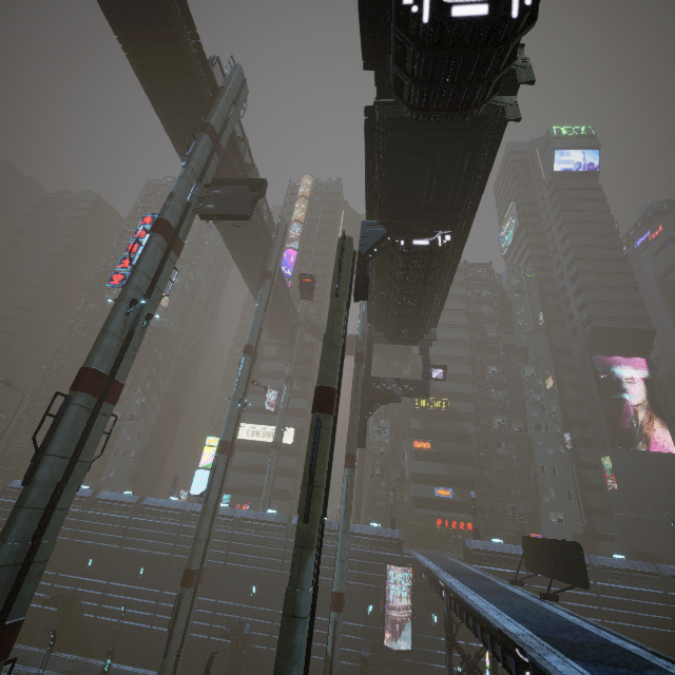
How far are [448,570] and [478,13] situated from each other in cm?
3084

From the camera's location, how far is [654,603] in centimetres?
3075

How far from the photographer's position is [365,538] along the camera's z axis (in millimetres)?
35438

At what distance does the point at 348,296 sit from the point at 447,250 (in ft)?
21.6

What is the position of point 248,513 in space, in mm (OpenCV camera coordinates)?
(-10001, 19707, 37875)

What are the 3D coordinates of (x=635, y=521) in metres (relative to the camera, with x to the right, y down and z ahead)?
(37.93, 23.43, 42.97)

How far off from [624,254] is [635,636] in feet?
181

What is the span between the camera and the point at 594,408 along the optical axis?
167ft

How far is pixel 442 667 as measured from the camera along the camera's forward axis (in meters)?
30.0

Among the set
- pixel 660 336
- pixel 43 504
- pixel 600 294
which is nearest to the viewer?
pixel 43 504

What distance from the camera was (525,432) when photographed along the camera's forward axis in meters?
50.6

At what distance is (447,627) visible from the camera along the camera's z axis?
2089 centimetres

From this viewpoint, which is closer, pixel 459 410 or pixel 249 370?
pixel 249 370

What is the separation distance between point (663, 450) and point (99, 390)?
69476 millimetres

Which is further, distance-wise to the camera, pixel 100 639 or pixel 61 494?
pixel 100 639

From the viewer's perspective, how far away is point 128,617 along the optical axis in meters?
33.6

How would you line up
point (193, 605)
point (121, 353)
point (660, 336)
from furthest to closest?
point (660, 336) > point (193, 605) > point (121, 353)

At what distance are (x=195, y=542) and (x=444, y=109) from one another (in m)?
30.0

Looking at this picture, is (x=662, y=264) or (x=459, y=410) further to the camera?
(x=662, y=264)

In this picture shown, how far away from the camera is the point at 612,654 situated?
32.6 feet

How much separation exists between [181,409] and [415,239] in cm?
6379

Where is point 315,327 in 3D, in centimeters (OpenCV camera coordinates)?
(-343, -159, 5356)

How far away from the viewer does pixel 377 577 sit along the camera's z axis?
33406 millimetres
